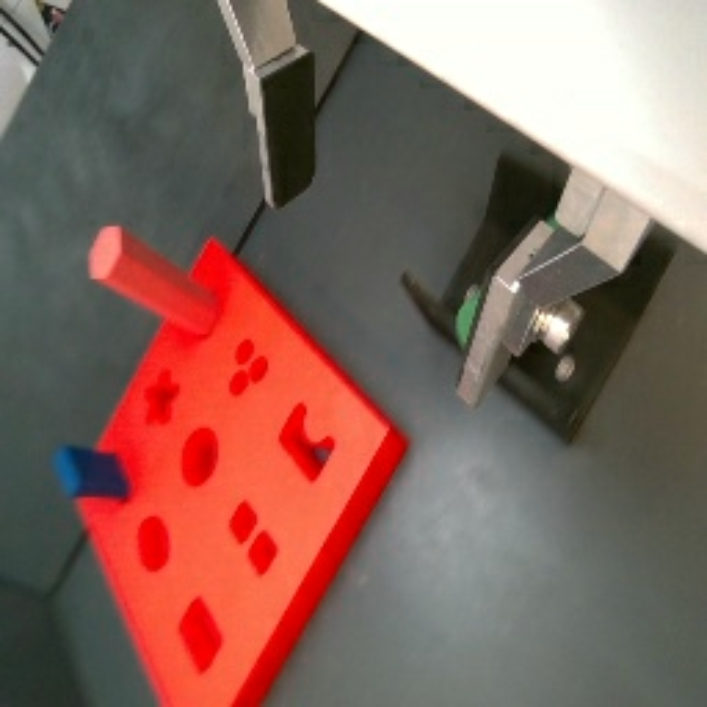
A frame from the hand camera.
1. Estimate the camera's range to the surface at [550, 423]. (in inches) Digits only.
10.5
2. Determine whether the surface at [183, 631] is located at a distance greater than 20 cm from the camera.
Yes.
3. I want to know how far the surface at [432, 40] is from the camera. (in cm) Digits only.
8.0
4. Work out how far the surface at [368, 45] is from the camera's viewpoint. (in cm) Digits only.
43.5
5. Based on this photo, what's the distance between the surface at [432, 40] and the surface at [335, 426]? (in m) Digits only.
0.246
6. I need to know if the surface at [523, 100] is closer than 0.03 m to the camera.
No.
